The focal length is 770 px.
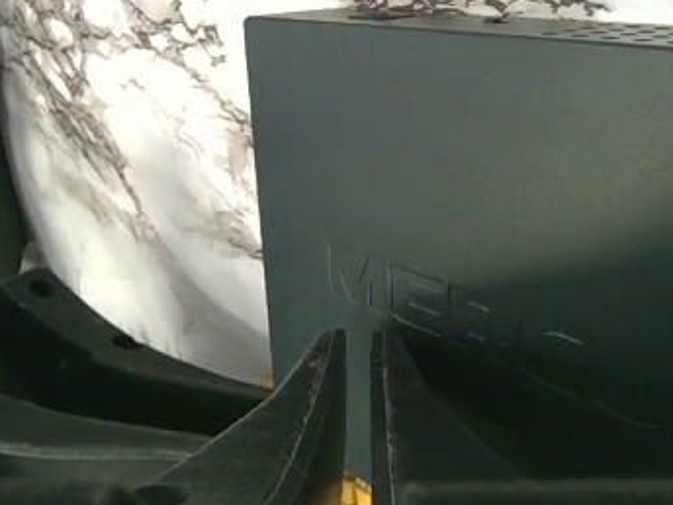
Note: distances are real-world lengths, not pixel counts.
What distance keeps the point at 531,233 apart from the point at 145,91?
0.582 feet

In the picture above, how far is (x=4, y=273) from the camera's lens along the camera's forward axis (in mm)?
374

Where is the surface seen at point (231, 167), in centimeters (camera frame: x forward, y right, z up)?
(22.9, -3.0, 2.5)

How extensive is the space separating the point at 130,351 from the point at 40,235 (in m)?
0.18

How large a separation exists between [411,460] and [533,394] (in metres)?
0.05

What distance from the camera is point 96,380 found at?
0.23 metres

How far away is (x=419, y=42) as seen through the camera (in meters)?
0.12

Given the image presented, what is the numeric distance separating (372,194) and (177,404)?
110 mm

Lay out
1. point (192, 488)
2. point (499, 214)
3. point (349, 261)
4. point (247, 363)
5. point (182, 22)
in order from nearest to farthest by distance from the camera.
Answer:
point (192, 488) < point (499, 214) < point (349, 261) < point (182, 22) < point (247, 363)

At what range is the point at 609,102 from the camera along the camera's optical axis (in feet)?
0.32

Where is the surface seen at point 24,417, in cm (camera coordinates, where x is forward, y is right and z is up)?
(19.7, -7.7, -4.1)

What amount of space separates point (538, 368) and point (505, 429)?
0.02m

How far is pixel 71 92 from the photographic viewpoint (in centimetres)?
30.6

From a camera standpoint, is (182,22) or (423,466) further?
(182,22)

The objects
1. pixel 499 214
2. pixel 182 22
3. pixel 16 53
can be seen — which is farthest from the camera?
pixel 16 53

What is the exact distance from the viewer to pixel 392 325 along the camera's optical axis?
0.15m

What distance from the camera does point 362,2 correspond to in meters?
0.17

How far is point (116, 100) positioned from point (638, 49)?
0.718ft

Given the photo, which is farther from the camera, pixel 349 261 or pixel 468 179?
pixel 349 261

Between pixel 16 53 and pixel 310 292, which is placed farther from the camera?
pixel 16 53

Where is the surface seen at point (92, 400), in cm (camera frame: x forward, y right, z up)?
(23.1, -7.1, -4.3)

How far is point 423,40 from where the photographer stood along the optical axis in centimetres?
12.0

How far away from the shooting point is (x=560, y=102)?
104 millimetres
